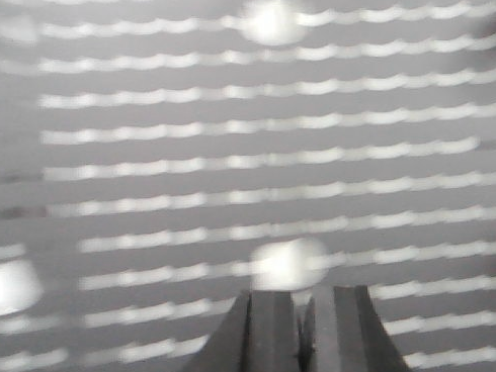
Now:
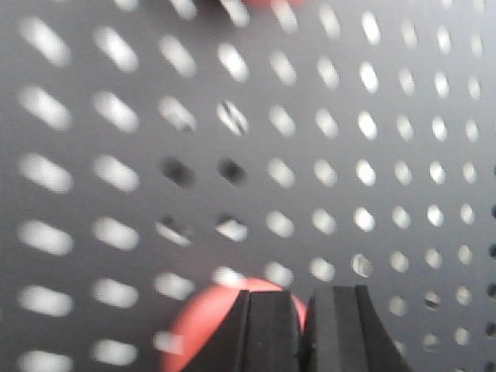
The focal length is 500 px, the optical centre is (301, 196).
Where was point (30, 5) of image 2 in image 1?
[429, 67]
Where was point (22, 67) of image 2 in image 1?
[426, 98]
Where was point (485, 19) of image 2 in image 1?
out of view
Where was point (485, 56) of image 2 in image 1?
out of view
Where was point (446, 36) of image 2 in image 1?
out of view
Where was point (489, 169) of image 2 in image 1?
out of view
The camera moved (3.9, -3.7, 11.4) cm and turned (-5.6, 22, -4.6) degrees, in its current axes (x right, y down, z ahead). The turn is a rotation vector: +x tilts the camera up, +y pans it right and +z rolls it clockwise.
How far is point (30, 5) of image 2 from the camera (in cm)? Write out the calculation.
In image 1: (429, 67)
Lens distortion: small
With the camera's turn undone = (429, 67) rotated by (5.6, -22, 4.6) degrees = (247, 20)
Shift in x = 247 - 30 = 217 px
Pixels from centre = 247 - 301 = -54 px
Depth = (focal length * move right - pixels from centre * move ahead) / shift = (500 * 3.9 - (-54) * 11.4) / 217 = (1950 - (-615.6)) / 217 = 2565.6 / 217 = 11.8 cm
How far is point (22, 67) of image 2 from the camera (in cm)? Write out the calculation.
In image 1: (426, 98)
Lens distortion: small
With the camera's turn undone = (426, 98) rotated by (5.6, -22, 4.6) degrees = (241, 51)
Shift in x = 241 - 22 = 219 px
Pixels from centre = 241 - 301 = -60 px
Depth = (focal length * move right - pixels from centre * move ahead) / shift = (500 * 3.9 - (-60) * 11.4) / 219 = (1950 - (-684)) / 219 = 2634 / 219 = 12.0 cm
